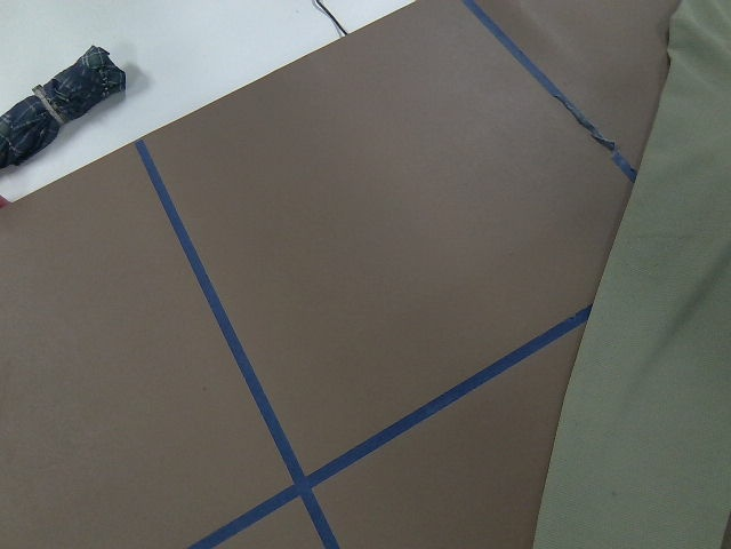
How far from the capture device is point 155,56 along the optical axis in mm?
759

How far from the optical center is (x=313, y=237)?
51.2 centimetres

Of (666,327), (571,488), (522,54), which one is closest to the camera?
(571,488)

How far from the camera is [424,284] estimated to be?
0.483 meters

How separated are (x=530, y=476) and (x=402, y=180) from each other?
291 mm

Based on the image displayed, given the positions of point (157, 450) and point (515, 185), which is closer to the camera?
point (157, 450)

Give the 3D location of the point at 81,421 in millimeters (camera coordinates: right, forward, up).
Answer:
(-249, 463, -126)

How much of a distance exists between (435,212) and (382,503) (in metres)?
0.263

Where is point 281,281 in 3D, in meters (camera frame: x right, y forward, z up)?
(-0.079, 0.497, -0.004)

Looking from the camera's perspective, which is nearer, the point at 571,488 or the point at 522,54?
the point at 571,488

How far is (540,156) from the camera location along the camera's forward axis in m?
0.523

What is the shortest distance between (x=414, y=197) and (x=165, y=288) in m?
0.254

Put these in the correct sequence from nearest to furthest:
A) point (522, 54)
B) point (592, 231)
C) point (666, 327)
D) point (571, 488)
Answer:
point (571, 488) → point (666, 327) → point (592, 231) → point (522, 54)

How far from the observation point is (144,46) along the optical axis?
76.9 cm

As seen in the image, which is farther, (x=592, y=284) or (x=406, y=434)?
(x=592, y=284)

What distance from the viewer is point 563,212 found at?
1.633 feet

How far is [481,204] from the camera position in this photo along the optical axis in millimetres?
509

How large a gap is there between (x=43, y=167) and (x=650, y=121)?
2.394ft

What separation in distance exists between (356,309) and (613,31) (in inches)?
16.33

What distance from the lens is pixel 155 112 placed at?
0.719 m

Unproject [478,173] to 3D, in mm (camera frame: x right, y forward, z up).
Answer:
(110, 522, 102)

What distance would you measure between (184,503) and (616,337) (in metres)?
0.382

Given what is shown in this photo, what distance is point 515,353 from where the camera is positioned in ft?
1.481
